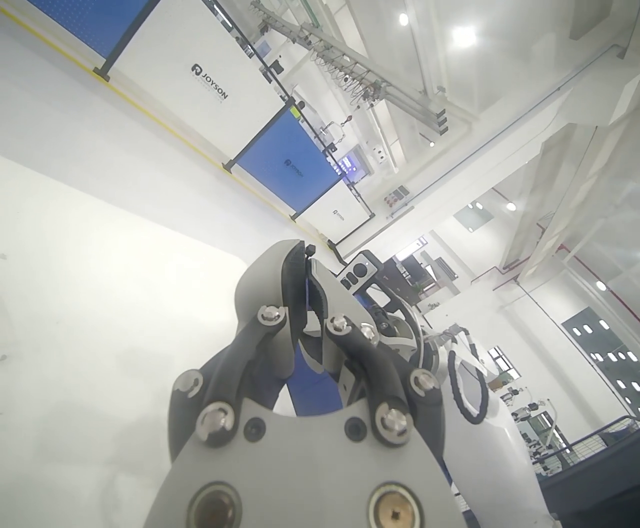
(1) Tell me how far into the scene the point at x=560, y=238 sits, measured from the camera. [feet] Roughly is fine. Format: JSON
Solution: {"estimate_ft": 18}
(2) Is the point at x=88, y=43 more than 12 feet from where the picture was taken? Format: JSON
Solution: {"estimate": false}
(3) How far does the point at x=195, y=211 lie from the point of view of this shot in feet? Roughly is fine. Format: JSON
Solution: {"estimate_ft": 6}
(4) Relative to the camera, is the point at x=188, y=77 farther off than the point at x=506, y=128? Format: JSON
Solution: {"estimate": false}
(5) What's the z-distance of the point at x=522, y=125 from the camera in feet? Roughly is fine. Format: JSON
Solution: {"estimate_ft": 11}
